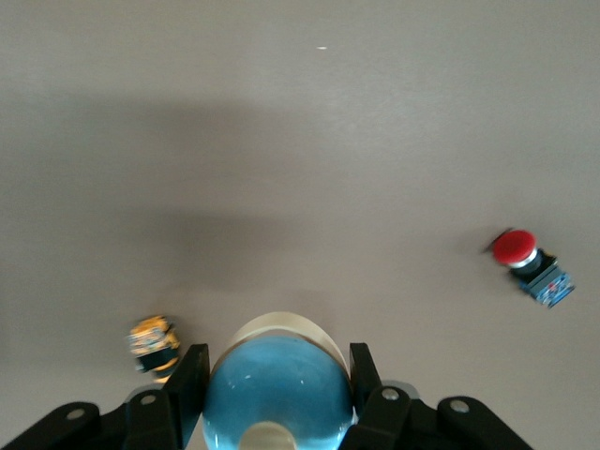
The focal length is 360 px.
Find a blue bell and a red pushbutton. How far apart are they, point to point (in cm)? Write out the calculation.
Blue bell: pixel (277, 393), depth ≈ 12.3 cm
Red pushbutton: pixel (527, 262), depth ≈ 33.2 cm
Offset in the image plane ≈ 21.7 cm
Depth offset = 33.2 - 12.3 = 20.9 cm
Total distance = √(offset in the image plane² + depth offset²) = √(21.7² + 20.9²) = 30.1 cm
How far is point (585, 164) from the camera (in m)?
0.34
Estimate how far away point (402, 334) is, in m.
0.38
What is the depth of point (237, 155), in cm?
32.0
